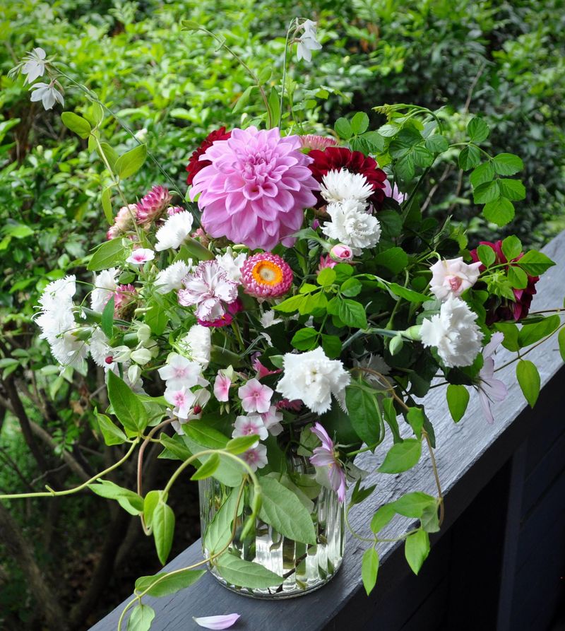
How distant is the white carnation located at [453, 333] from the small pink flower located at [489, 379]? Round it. Somewhere around 12 cm.
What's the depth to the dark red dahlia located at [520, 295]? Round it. It's roughly 85 cm from the lens.
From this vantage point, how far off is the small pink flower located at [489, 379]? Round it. Roughly 87 cm.
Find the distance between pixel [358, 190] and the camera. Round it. That's 82 cm.
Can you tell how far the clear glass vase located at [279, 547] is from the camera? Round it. Maybe 92 cm.
